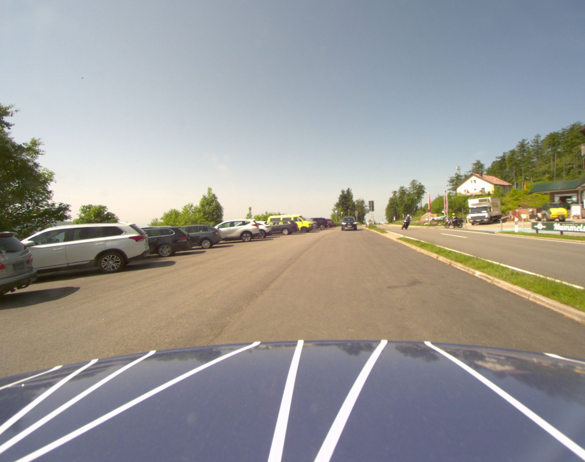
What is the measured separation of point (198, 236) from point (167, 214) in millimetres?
10924

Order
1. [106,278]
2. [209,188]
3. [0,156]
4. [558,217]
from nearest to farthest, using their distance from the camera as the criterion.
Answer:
[106,278] < [0,156] < [209,188] < [558,217]

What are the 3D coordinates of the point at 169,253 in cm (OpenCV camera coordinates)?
(-589, 106, 1217)

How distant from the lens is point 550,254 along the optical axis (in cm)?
893

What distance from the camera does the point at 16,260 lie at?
19.0 ft

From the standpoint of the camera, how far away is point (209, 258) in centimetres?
1149

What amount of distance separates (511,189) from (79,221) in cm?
10142

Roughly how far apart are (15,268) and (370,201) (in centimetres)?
2802

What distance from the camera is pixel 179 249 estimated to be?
11935 mm

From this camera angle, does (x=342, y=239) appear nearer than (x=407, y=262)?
No

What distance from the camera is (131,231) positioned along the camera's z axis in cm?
888

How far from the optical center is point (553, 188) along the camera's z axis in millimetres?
35359

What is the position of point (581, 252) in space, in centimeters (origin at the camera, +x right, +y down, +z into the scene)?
(1129, 83, 927)

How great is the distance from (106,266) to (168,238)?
3.63 metres

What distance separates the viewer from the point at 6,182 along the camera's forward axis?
10.8 meters

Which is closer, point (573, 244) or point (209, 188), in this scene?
point (573, 244)

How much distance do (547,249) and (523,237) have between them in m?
6.53

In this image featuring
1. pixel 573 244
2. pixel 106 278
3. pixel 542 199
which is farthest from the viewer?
pixel 542 199

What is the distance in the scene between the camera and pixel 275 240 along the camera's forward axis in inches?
725

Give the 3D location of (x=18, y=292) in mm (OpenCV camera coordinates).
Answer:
(-5930, 1323, 5680)

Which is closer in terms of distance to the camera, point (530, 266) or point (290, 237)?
point (530, 266)

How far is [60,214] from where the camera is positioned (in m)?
15.8

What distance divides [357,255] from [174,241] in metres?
8.42
